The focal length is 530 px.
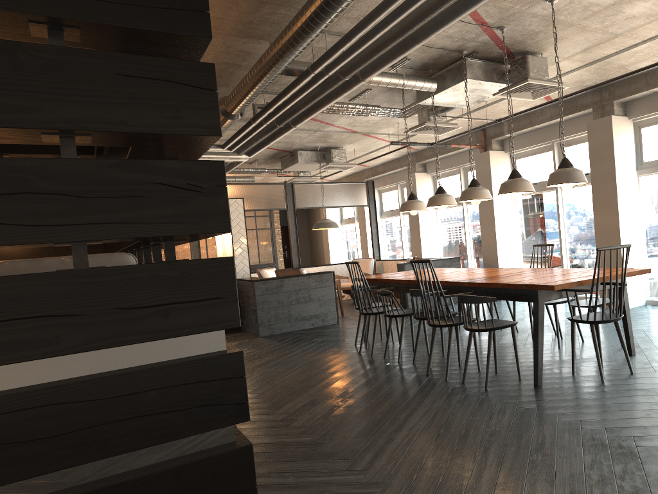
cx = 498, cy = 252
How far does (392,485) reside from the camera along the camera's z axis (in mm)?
2652

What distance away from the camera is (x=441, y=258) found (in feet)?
32.2

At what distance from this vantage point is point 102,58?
6.28 feet

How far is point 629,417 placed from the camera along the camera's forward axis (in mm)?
3306

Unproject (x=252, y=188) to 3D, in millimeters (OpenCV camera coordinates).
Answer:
(-5327, -1377, 11580)

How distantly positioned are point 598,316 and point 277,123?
4.51 meters

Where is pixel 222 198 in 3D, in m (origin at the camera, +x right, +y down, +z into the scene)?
(-1.11, -0.22, 2.14)

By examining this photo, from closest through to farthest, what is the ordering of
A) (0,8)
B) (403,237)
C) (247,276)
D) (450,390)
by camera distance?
(0,8)
(450,390)
(247,276)
(403,237)

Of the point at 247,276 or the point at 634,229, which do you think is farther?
the point at 247,276

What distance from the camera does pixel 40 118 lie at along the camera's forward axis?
1.81m

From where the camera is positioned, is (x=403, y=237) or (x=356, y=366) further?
(x=403, y=237)

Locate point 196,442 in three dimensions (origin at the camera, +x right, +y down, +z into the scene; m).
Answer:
(-1.19, 0.75, 2.11)

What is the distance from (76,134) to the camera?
1.92 meters

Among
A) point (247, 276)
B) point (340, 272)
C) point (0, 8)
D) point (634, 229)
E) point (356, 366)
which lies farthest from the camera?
point (340, 272)

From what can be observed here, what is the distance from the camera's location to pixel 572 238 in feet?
29.0

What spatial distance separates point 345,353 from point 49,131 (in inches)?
175

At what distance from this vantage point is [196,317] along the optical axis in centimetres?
208

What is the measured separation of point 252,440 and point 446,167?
27.6 ft

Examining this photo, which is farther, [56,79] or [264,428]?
[264,428]

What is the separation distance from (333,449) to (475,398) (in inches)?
44.0

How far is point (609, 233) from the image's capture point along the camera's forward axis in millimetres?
7500

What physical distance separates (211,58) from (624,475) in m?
5.16

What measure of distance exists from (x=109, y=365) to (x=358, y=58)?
3.24 meters
